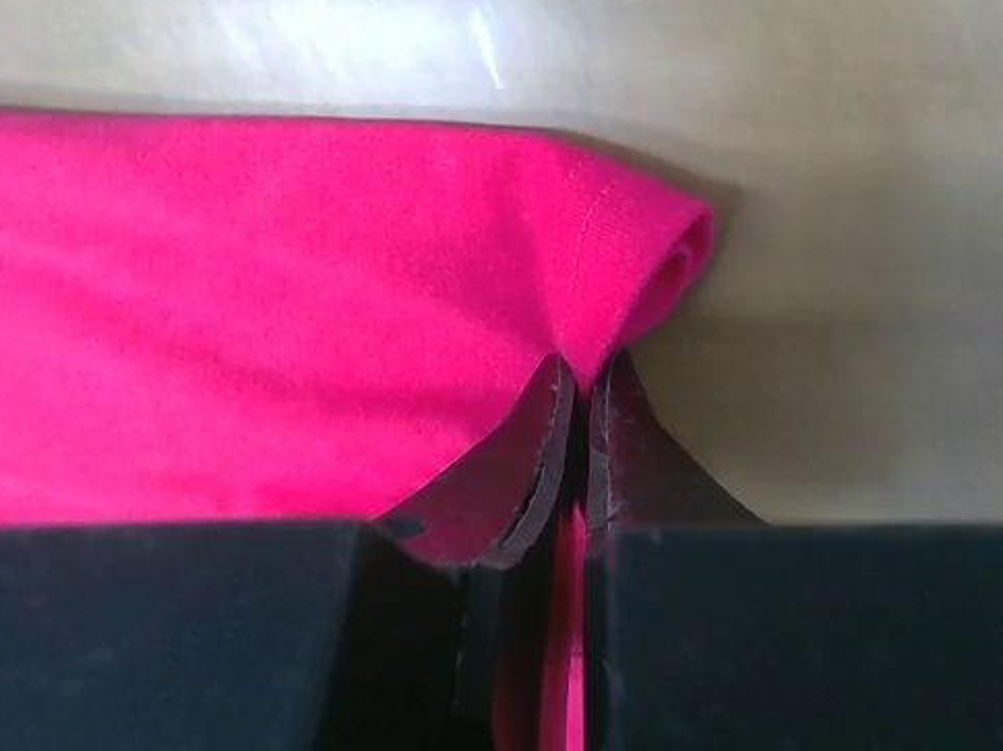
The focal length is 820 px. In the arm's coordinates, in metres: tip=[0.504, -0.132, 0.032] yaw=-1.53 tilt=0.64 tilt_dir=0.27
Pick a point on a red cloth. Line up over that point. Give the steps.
Red cloth: pixel (222, 317)
Spot straight below the gripper: (589, 366)
Gap right in the picture ≈ -0.068 m
Gap up in the picture ≈ 0.009 m
Picture right, in the arm's axes = (cos(yaw), sin(yaw)) = (cos(-1.53), sin(-1.53)) = (0.041, -0.999)
Picture up, in the arm's axes = (-sin(yaw), cos(yaw)) = (0.999, 0.041)
Move = gap right × picture right + gap up × picture up = -0.068 × (0.041, -0.999) + 0.009 × (0.999, 0.041) = (0.006, 0.068) m
New position = tip + move = (0.504, -0.132) + (0.006, 0.068) = (0.510, -0.064) m
Length of the move = √(0.006² + 0.068²) = 0.068 m
Lined up before moving (within 0.02 m)? 0.068 ≥ 0.02, so no
